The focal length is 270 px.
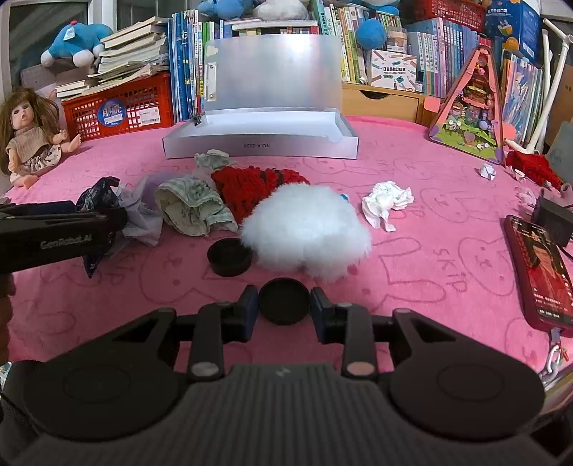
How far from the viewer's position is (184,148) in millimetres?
379

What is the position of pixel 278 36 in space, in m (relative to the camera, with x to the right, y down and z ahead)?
(-0.014, -0.440, 0.497)

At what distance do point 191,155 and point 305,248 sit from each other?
288 millimetres

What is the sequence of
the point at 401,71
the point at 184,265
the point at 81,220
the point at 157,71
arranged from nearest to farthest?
the point at 81,220
the point at 184,265
the point at 157,71
the point at 401,71

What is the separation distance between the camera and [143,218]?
19.6 centimetres

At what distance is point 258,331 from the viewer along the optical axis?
15.3 cm

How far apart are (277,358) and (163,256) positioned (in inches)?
5.14

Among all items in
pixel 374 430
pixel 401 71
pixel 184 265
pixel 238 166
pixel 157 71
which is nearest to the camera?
pixel 374 430

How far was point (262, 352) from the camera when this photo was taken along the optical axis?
145 mm

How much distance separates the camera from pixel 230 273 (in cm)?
19.2

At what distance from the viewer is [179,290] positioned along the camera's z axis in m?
0.183

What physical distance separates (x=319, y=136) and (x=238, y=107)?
29.1cm

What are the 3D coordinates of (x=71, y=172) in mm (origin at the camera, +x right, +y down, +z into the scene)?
(-420, -111, 394)

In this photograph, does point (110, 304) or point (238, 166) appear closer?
point (110, 304)

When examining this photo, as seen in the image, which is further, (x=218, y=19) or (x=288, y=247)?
(x=218, y=19)

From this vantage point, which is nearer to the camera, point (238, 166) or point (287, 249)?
point (287, 249)

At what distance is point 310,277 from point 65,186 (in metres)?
0.437

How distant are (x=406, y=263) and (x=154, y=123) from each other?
2.140 ft

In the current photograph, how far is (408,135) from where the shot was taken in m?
0.526

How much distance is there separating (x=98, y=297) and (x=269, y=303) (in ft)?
0.462

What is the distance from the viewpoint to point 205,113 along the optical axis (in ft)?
1.794

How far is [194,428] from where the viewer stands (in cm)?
3.7

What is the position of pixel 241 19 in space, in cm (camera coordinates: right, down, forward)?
(-10.4, -50.5, 49.5)
